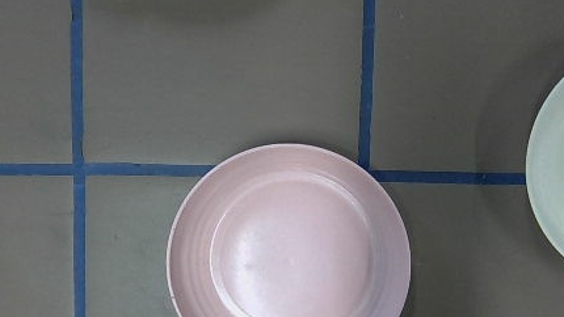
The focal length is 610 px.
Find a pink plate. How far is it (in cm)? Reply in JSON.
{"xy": [289, 248], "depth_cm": 52.0}
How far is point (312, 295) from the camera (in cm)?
52.3
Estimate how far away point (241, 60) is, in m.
0.508
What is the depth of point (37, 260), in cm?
52.8
